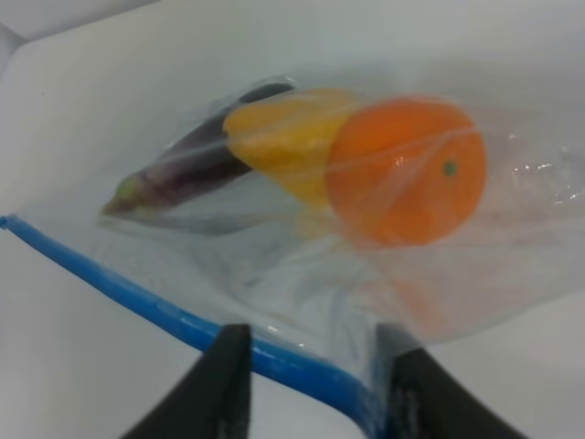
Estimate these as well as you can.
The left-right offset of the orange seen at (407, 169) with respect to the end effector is 6.6 centimetres to the right.
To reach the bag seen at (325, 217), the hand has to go right.
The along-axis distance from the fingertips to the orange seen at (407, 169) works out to 19.5 centimetres.
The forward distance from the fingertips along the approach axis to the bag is 21.5 centimetres.
